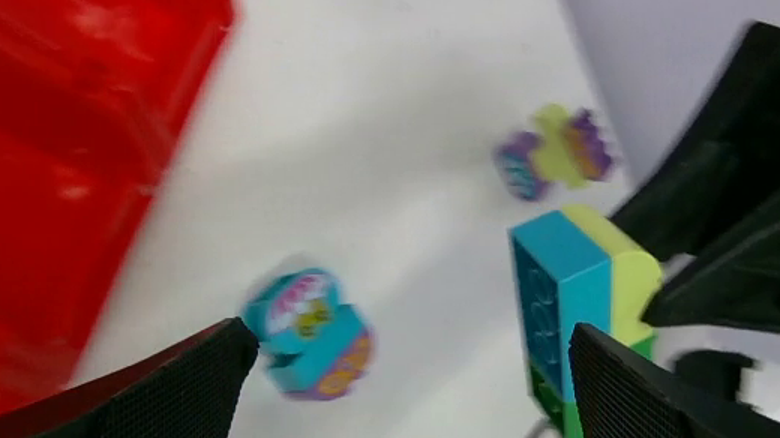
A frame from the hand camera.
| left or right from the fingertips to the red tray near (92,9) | left |
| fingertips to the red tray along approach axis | 237 mm |
